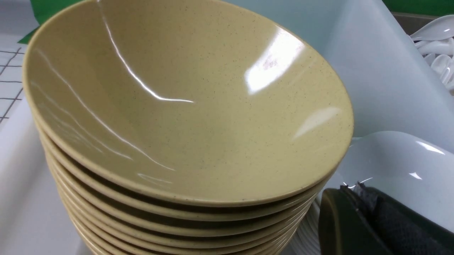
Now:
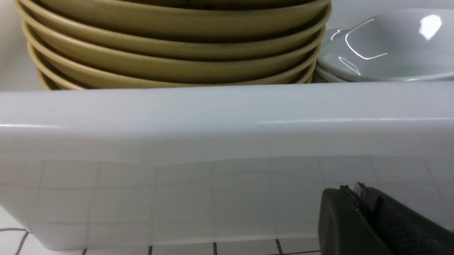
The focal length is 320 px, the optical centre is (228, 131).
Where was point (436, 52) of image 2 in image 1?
[421, 185]
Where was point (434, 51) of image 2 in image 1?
[420, 183]
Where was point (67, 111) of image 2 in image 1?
out of view
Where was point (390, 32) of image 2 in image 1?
[385, 152]
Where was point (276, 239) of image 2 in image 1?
out of view
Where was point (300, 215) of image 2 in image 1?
out of view
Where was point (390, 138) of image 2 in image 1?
out of view
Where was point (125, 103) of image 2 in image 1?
out of view
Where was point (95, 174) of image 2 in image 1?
out of view
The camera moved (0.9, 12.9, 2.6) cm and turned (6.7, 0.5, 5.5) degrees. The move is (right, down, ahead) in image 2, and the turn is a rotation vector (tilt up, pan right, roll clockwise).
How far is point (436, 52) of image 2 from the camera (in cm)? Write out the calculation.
Same point in image 1: (421, 185)
Lens distortion: small
Without the rotation = (421, 185) rotated by (-6.7, -0.5, -5.5) degrees = (428, 205)
Shift in y = 205 − 52 = 153 px
Pixels from centre = 205 − 131 = 74 px
Depth = (focal length × move down − pixels from centre × move ahead) / shift = (320 × 12.9 − 74 × 2.6) / 153 = (4128 − 192.4) / 153 = 3935.6 / 153 = 25.7 cm
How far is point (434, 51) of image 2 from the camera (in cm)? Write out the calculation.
Same point in image 1: (420, 183)
Lens distortion: small
Without the rotation = (420, 183) rotated by (-6.7, -0.5, -5.5) degrees = (427, 203)
Shift in y = 203 − 51 = 152 px
Pixels from centre = 203 − 131 = 72 px
Depth = (focal length × move down − pixels from centre × move ahead) / shift = (320 × 12.9 − 72 × 2.6) / 152 = (4128 − 187.2) / 152 = 3940.8 / 152 = 25.9 cm
